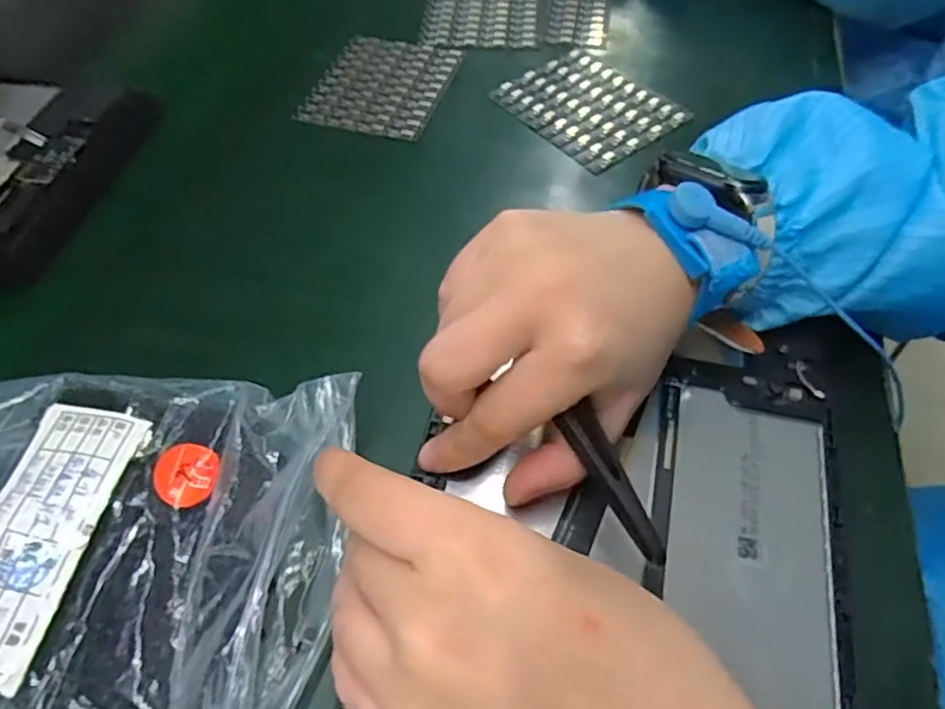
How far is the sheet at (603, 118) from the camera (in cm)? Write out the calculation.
Opposite edges: (490, 95), (692, 117)
Real span: about 12.5 cm
Span in pixels = sqrt((692 - 490)^2 + (117 - 95)^2) = 203 px
Focal length: about 680 px
Distance from the camera = focal length * real span / span in pixels = 680 * 12.5 / 203 = 41.9 cm
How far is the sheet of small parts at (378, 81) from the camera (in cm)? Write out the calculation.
Opposite edges: (293, 116), (463, 53)
Real span: about 11.7 cm
Span in pixels = sqrt((463 - 293)^2 + (116 - 53)^2) = 181 px
Distance from the camera = focal length * real span / span in pixels = 680 * 11.7 / 181 = 44.0 cm
